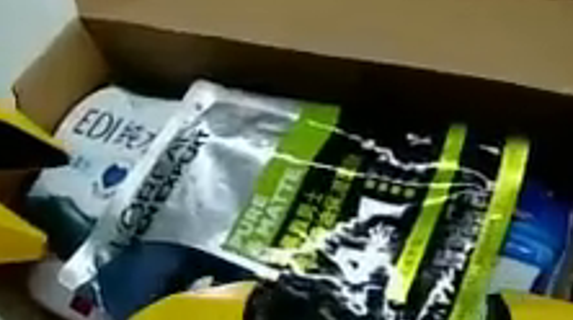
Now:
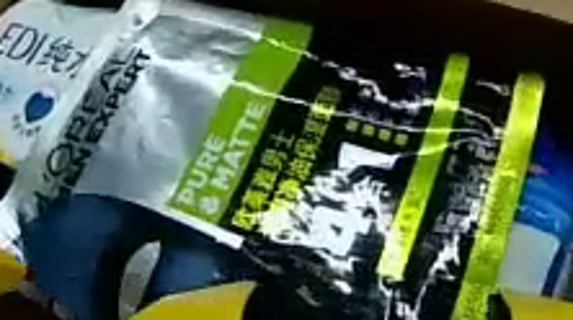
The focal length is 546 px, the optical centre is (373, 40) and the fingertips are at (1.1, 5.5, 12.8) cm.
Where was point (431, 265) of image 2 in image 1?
[430, 291]
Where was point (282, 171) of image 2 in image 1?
[313, 221]
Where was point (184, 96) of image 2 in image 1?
[236, 165]
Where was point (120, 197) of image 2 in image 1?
[181, 243]
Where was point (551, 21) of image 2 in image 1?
[528, 90]
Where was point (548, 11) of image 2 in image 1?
[526, 81]
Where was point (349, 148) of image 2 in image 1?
[367, 201]
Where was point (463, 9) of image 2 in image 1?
[461, 86]
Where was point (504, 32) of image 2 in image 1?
[498, 103]
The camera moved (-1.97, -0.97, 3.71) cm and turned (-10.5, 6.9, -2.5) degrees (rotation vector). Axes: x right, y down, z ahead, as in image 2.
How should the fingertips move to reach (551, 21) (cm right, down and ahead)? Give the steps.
Same point in image 1: (528, 90)
Lens distortion: small
Without the rotation = (528, 90) rotated by (10.5, -6.9, 2.5) degrees = (459, -5)
Shift in x = 459 − 551 = -92 px
Pixels from centre = 459 − 373 = 86 px
Depth = (focal length × move right − pixels from centre × move ahead) / shift = (546 × (-1.97) − 86 × 3.71) / (-92) = (-1075.62 − 319.06) / (-92) = -1394.68 / (-92) = 15.2 cm
Right of the camera ≈ 5.1 cm
Down from the camera ≈ -0.6 cm
From the fingertips = (right, down, depth) − fingertips = (5.1, -0.6, 15.2) − (1.1, 5.5, 12.8) = (4.0, -6.1, 2.4) cm
Between the fingers? no
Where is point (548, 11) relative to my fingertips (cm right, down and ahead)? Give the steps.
Same point in image 1: (526, 81)
Lens distortion: small
Without the rotation = (526, 81) rotated by (10.5, -6.9, 2.5) degrees = (457, -14)
Shift in x = 457 − 548 = -91 px
Pixels from centre = 457 − 373 = 84 px
Depth = (focal length × move right − pixels from centre × move ahead) / shift = (546 × (-1.97) − 84 × 3.71) / (-91) = (-1075.62 − 311.64) / (-91) = -1387.26 / (-91) = 15.2 cm
Right of the camera ≈ 5.1 cm
Down from the camera ≈ -0.9 cm
From the fingertips = (right, down, depth) − fingertips = (5.1, -0.9, 15.2) − (1.1, 5.5, 12.8) = (4.0, -6.4, 2.4) cm
Between the fingers? no
